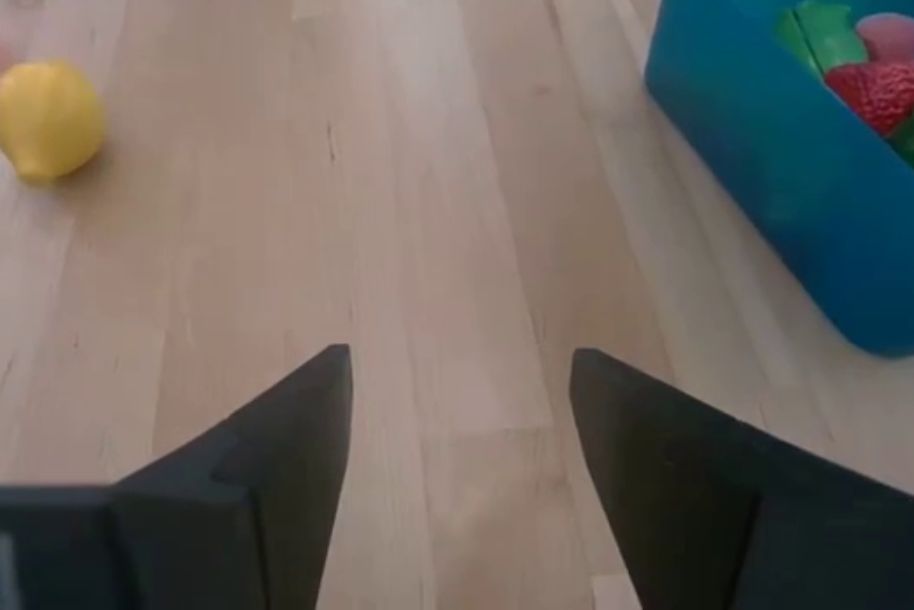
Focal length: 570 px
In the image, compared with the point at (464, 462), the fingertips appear higher.
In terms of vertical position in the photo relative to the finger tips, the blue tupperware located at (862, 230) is further up.
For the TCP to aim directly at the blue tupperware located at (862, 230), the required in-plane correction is 15 cm right and 1 cm up.
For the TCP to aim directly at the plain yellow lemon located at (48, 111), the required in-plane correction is 16 cm left and 4 cm up.
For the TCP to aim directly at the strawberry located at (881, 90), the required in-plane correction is 17 cm right and 5 cm up.
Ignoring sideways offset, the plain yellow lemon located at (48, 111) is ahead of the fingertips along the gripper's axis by 15 cm.
